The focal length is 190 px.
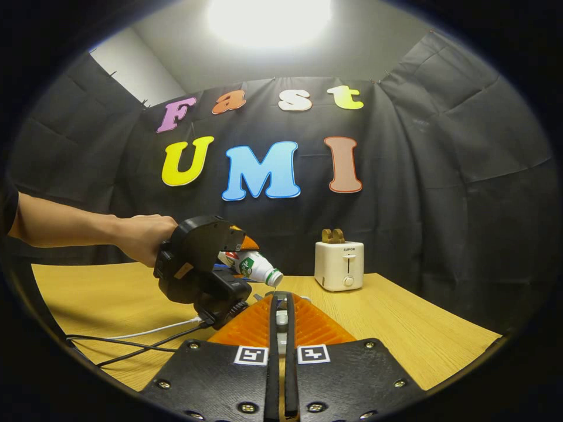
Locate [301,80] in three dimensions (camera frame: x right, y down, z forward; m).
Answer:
(0.147, -1.046, 0.995)

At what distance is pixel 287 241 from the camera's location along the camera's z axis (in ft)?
2.558

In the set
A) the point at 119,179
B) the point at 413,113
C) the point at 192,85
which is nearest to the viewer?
the point at 413,113

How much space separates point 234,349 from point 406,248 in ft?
2.591

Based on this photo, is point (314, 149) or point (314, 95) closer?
point (314, 149)

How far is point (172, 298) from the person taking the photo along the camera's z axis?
0.532 ft

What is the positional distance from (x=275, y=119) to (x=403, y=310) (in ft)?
3.464

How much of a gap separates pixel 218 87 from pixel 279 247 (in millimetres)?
1397

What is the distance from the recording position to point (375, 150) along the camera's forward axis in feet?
2.563

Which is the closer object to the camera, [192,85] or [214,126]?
[214,126]

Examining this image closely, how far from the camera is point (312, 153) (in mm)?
819

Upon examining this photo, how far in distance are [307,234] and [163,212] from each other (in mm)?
724

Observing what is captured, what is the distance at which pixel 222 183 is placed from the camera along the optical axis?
832mm

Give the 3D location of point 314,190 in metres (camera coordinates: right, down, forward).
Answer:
(0.143, -0.099, 0.787)

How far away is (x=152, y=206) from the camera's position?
2.655ft

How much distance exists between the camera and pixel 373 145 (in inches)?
30.95

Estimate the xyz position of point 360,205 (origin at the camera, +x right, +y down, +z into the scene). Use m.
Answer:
(0.349, -0.029, 0.765)

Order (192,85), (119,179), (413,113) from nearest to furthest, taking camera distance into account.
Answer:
(413,113) < (119,179) < (192,85)

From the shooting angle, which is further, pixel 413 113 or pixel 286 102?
pixel 286 102

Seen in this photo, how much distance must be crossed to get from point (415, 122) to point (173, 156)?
1296 millimetres

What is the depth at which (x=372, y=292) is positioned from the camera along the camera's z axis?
0.450m

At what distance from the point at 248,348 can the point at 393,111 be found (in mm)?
1174

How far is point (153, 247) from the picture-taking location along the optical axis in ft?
0.580
